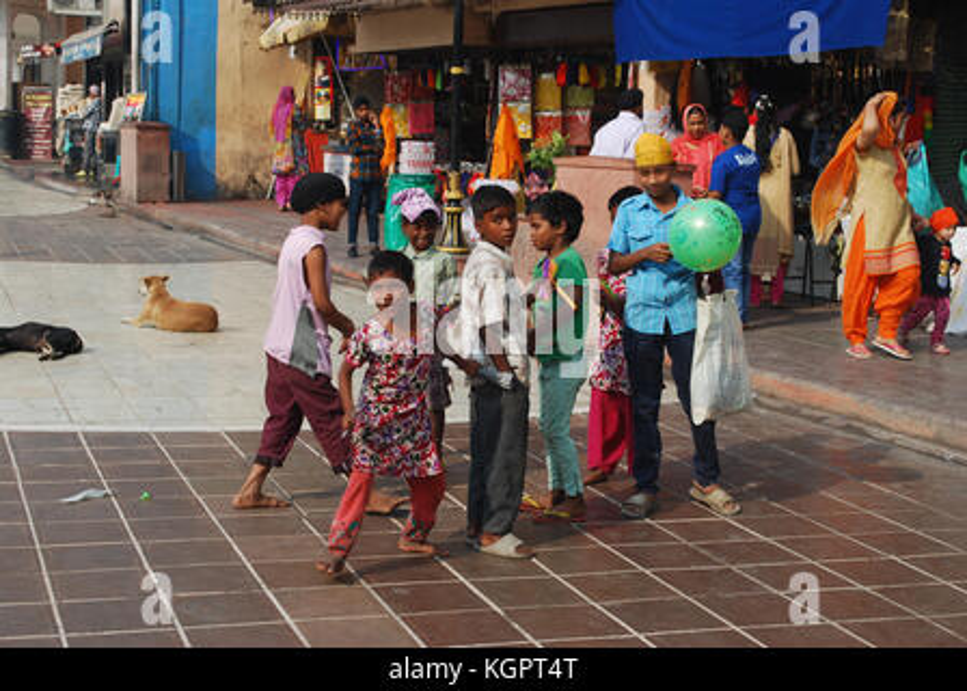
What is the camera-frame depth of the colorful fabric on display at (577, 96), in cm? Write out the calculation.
Opposite edges: (563, 97), (594, 97)
True size parallel to the image plane ≈ 37.5 cm
Apparent size = 594 - 563 = 31 px
Focal length ≈ 1390 px
Distance from the camera = focal length * true size / apparent size = 1390 * 37.5 / 31 = 1681.5 cm
